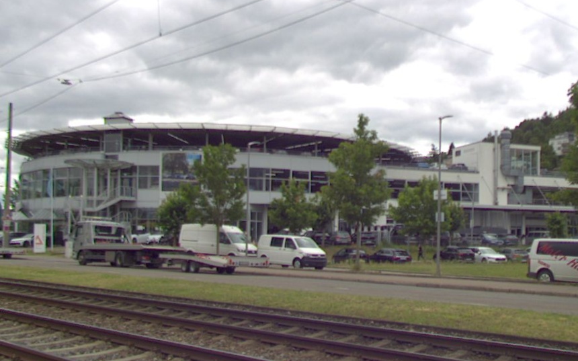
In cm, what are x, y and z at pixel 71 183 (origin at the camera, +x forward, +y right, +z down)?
(7570, -2382, 47)

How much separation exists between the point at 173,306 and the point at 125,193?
58.1 m

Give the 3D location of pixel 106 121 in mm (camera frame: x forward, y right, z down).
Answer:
(70974, -18674, -5853)

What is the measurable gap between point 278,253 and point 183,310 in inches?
1112

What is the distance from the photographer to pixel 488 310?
10.5m

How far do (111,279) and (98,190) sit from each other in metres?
56.6

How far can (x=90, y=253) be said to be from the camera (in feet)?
126

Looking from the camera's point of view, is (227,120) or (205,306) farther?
(227,120)

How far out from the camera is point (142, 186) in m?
71.1

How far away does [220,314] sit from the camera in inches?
481

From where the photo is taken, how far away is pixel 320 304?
12.0 m

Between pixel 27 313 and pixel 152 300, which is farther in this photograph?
pixel 152 300

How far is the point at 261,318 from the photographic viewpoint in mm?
11432

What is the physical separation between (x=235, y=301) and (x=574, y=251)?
17360 mm

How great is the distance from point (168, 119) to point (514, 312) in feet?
208

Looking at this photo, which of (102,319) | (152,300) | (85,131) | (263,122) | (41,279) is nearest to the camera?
(102,319)

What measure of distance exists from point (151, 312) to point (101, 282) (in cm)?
663

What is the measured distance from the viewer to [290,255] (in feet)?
126

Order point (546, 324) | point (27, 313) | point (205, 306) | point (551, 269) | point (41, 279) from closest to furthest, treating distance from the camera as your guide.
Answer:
point (546, 324), point (27, 313), point (205, 306), point (41, 279), point (551, 269)

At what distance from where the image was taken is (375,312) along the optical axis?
11.0m

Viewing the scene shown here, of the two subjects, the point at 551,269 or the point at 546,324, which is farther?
the point at 551,269

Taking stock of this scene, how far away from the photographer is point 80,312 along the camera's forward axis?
12155mm

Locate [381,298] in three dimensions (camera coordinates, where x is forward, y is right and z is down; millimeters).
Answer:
(12240, 1711, 2137)
